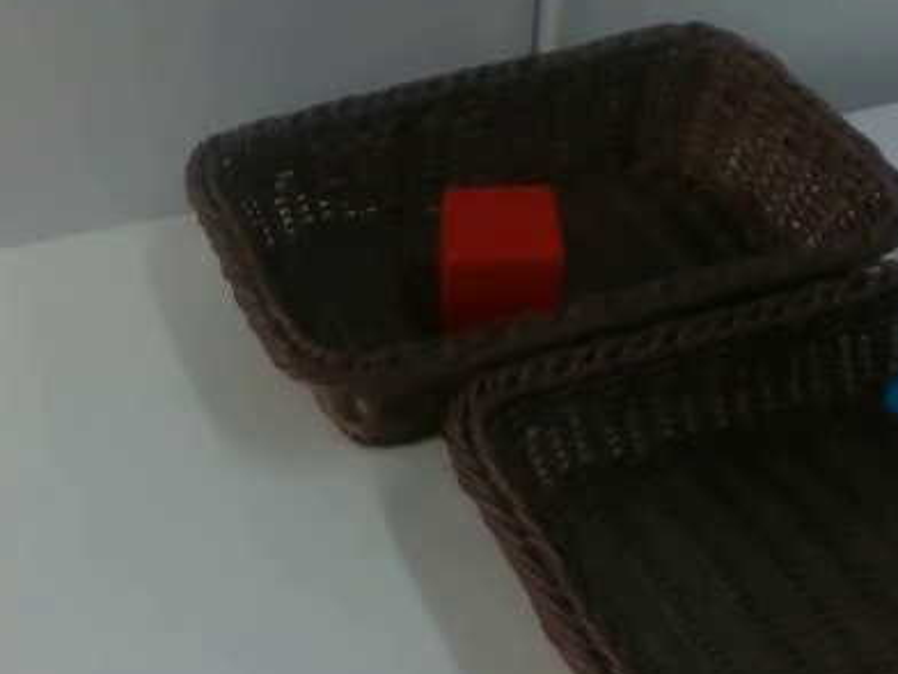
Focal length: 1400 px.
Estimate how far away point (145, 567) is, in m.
0.588
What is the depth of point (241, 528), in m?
0.599
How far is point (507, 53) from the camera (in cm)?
73.1
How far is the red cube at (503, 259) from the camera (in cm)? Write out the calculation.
Actual size ~ 5.1 cm
Endpoints: (440, 259), (562, 259)
Size in pixels = 562 - 440 = 122 px
Depth = focal length * actual size / size in pixels = 1400 * 5.1 / 122 = 58.5 cm
